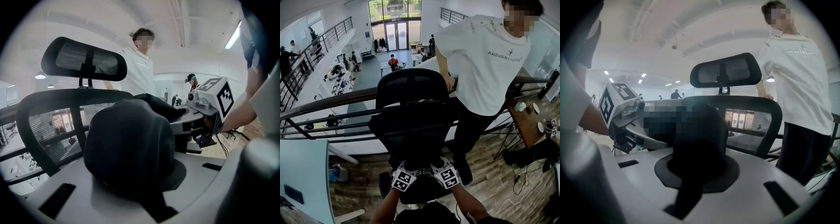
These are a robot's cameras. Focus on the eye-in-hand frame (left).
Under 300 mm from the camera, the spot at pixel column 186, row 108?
Yes
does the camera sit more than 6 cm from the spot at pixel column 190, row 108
Yes
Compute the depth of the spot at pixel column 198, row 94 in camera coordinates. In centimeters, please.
13.3 cm
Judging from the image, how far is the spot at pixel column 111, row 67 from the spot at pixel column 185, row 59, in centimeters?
324.1 cm
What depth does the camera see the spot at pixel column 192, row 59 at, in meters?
1.805 m
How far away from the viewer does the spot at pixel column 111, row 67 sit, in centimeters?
28.0 cm
